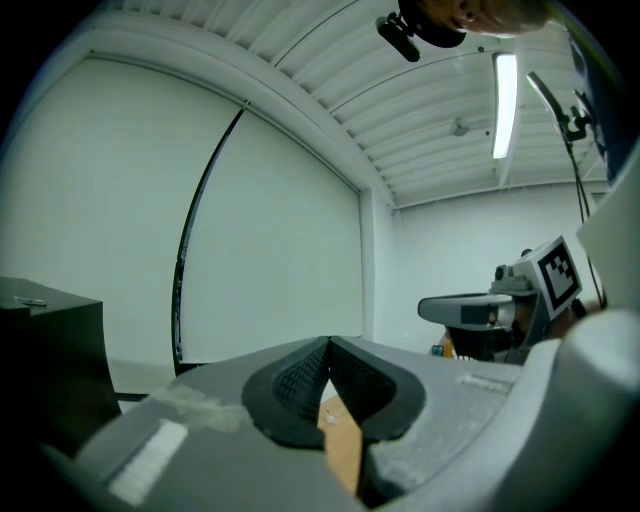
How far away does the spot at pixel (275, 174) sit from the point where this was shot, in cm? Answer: 111.3 cm.
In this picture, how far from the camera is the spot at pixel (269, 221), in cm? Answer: 105.6 cm.
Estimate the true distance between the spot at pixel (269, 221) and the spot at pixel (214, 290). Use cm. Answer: 60.1 cm.
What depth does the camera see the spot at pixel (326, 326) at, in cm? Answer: 136.1 cm.
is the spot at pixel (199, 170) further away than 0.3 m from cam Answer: Yep.
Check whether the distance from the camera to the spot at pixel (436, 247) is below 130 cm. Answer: Nope.
